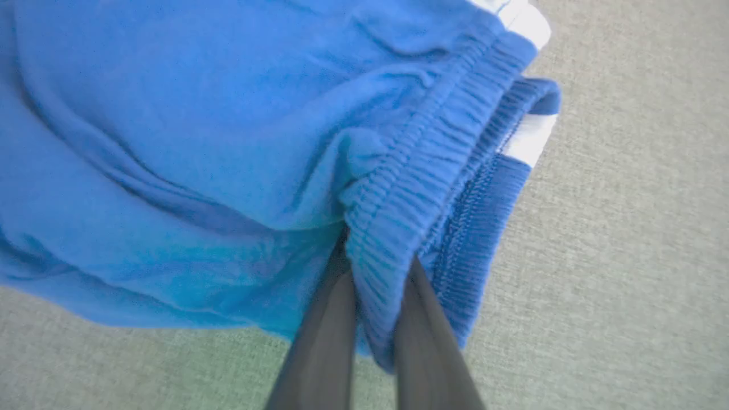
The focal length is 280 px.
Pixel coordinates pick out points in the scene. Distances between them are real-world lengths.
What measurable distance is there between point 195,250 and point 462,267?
0.106 metres

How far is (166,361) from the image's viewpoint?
4.11 inches

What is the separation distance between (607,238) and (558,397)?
70mm

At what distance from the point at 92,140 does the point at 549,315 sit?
0.209 m

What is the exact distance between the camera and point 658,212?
12.5 cm

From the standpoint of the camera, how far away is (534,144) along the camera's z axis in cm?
12.3

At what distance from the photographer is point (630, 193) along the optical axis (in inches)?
4.96

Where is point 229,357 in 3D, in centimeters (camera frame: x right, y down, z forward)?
(-5.1, 6.3, 10.6)

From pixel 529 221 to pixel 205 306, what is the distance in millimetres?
137

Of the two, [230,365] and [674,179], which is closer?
[230,365]

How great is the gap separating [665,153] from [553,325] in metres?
0.107

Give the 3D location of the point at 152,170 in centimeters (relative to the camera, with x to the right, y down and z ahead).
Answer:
(-9.0, -1.0, 11.9)

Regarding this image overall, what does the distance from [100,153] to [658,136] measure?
0.874 ft

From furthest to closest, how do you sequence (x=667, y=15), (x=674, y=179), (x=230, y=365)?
(x=667, y=15)
(x=674, y=179)
(x=230, y=365)

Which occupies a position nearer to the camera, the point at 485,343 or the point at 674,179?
the point at 485,343

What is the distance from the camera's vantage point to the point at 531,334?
0.364 ft

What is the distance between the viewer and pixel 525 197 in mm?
123

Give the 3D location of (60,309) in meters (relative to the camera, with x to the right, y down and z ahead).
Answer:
(-0.122, 0.047, 0.106)

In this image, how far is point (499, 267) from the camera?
4.53 inches

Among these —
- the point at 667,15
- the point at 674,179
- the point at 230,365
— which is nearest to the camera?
the point at 230,365

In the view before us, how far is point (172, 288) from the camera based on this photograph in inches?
4.29

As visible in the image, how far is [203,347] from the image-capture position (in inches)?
4.18
